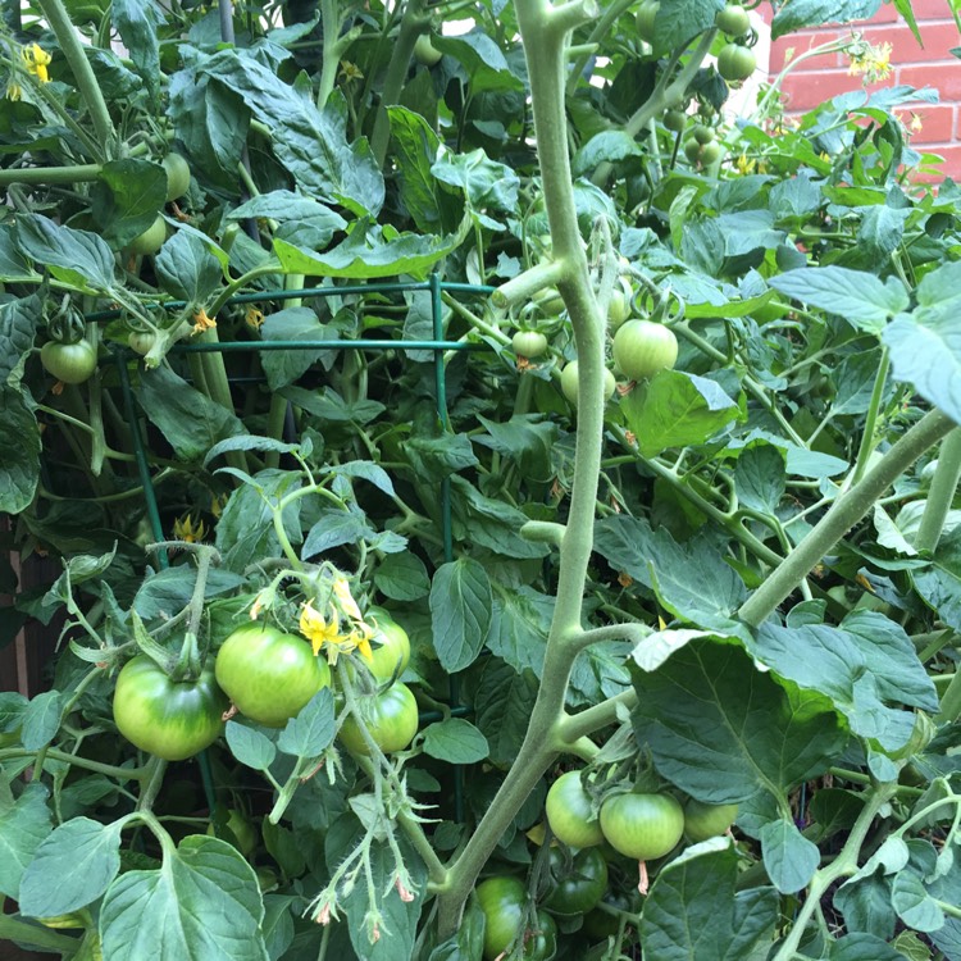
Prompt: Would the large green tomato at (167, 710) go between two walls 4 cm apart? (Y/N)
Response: N

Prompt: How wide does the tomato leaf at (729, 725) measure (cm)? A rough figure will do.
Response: 11 cm

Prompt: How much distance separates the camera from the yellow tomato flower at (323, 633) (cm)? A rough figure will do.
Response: 69 cm

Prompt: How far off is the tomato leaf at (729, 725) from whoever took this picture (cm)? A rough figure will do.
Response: 71 cm

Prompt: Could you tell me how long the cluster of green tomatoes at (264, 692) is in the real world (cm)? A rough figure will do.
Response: 16 cm

